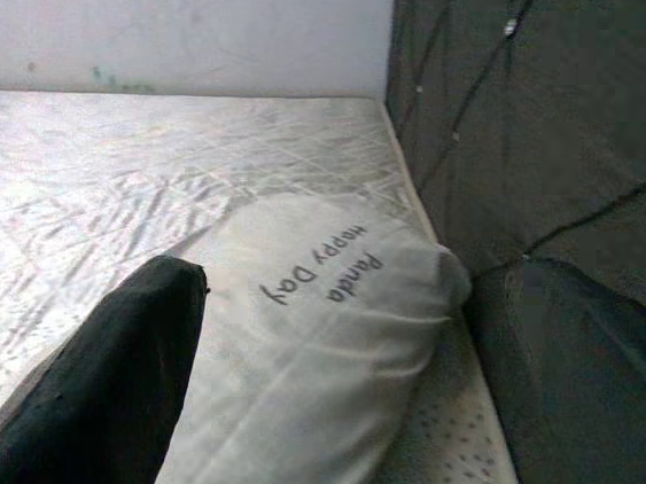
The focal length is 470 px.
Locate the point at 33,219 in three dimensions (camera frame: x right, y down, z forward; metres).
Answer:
(-0.505, -0.039, 0.817)

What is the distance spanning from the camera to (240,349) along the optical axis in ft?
1.232

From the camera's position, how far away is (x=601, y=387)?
72mm

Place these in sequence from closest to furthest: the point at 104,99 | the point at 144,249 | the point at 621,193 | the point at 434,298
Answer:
the point at 621,193
the point at 434,298
the point at 144,249
the point at 104,99

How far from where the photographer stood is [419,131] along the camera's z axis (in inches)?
35.19

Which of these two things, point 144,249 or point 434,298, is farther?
point 144,249

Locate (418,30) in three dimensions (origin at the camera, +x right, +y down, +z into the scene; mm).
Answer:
(184, -408, 909)

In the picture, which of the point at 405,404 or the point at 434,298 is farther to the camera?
the point at 434,298

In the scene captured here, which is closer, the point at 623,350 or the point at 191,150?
the point at 623,350

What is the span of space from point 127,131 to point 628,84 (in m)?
1.072

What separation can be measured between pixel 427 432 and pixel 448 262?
19.0cm

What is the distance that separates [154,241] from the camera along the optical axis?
0.773 m

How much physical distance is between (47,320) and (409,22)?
873mm

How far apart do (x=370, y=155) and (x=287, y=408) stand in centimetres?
76.5

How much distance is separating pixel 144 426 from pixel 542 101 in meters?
0.446

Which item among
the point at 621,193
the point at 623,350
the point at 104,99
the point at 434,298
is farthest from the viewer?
the point at 104,99

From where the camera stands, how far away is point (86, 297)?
0.660 metres

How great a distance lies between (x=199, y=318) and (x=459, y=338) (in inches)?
21.23

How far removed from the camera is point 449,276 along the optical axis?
546 mm

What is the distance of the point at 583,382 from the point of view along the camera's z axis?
0.252 ft

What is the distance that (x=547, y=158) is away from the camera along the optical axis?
1.347 ft

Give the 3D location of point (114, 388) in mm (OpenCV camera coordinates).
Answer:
(-28, 19, 62)

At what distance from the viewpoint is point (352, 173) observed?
97.2 cm
